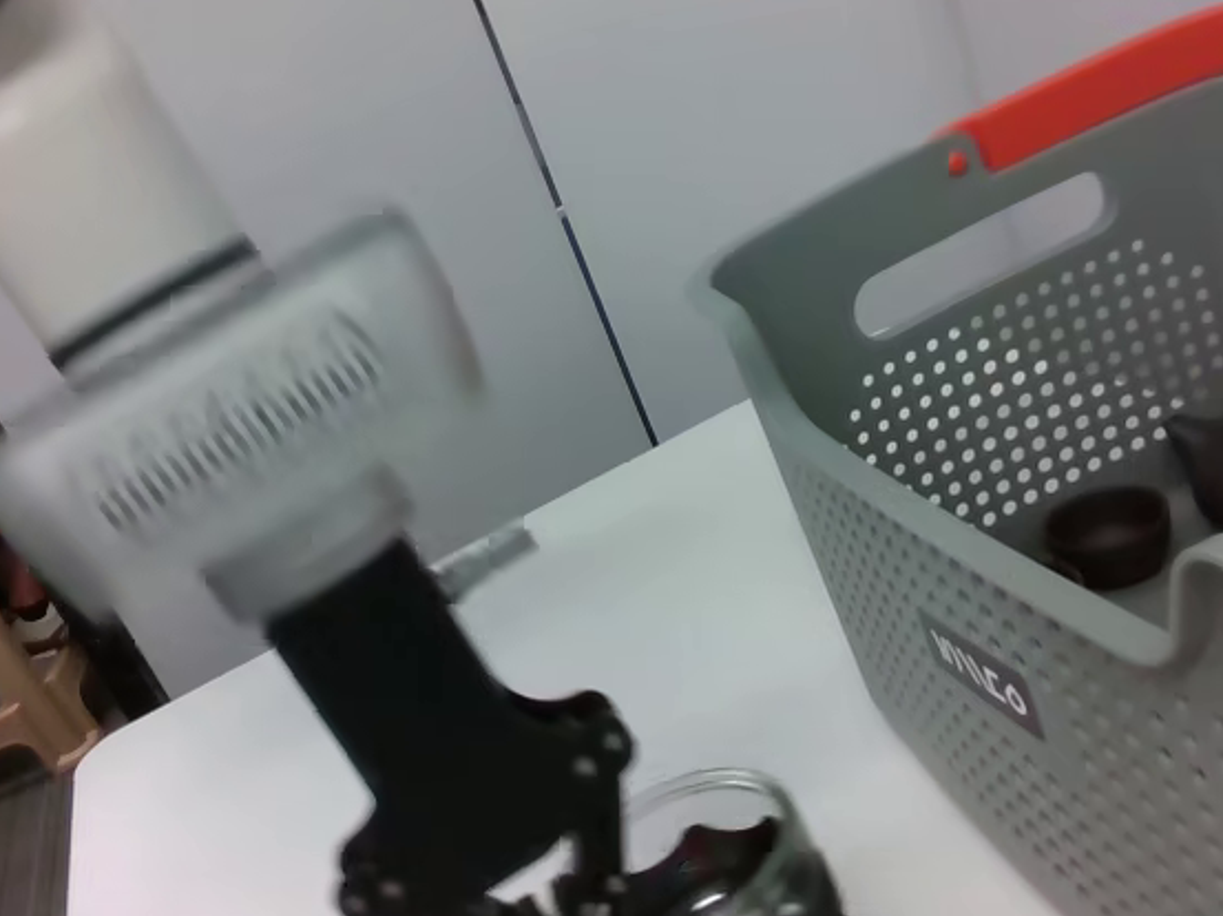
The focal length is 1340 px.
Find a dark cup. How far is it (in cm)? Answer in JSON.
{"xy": [1111, 532], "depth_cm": 55.6}
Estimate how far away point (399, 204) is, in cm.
86.9
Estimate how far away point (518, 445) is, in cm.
94.2
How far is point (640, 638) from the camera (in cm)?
65.7
